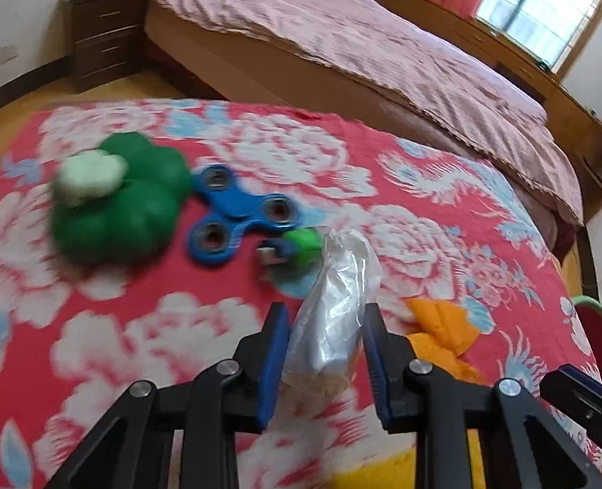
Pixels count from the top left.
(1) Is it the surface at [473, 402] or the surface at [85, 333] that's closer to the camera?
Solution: surface at [473, 402]
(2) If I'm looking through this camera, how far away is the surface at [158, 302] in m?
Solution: 0.135
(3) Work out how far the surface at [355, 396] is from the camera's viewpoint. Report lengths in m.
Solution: 0.132
